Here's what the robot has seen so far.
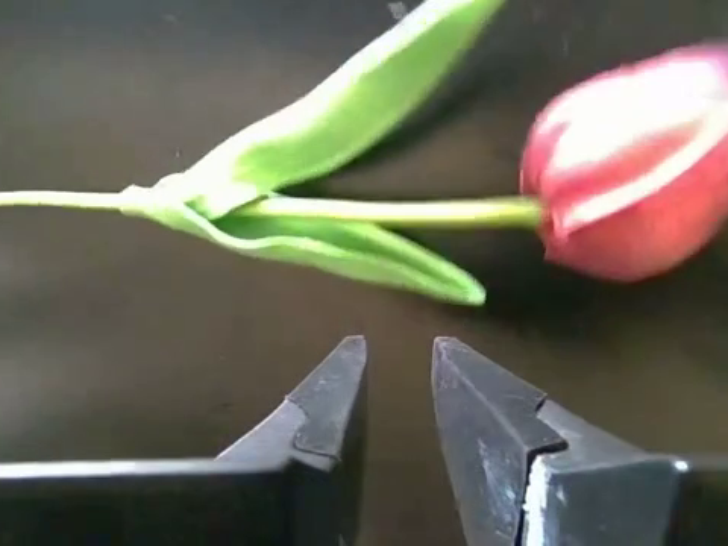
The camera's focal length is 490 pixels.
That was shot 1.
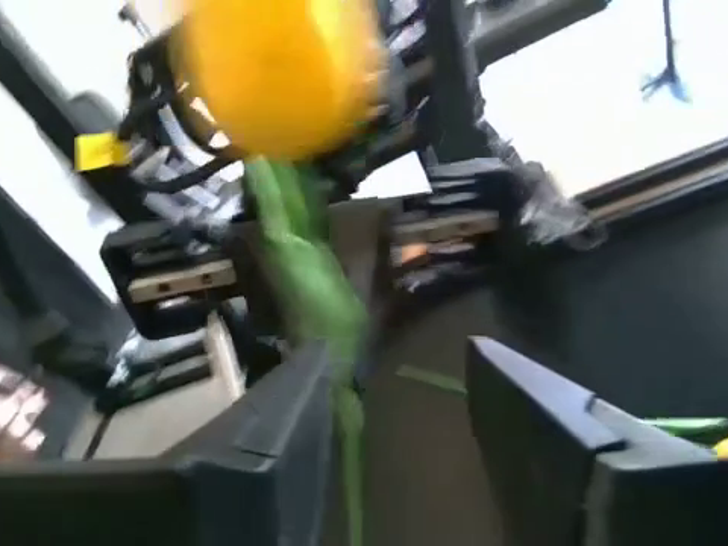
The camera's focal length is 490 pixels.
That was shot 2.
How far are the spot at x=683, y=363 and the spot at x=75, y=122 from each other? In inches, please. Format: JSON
{"answer_in": 23}

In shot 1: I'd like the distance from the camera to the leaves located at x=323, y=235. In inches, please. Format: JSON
{"answer_in": 5}

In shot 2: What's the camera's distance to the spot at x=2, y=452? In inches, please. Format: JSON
{"answer_in": 77}

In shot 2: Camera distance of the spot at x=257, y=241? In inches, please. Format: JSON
{"answer_in": 8}

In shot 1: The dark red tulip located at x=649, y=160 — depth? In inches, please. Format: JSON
{"answer_in": 3}

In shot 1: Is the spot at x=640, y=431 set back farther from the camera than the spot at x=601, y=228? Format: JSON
{"answer": true}

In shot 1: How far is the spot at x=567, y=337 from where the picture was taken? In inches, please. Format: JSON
{"answer_in": 5}

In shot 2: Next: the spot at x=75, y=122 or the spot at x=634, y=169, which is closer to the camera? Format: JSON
{"answer": "spot at x=75, y=122"}

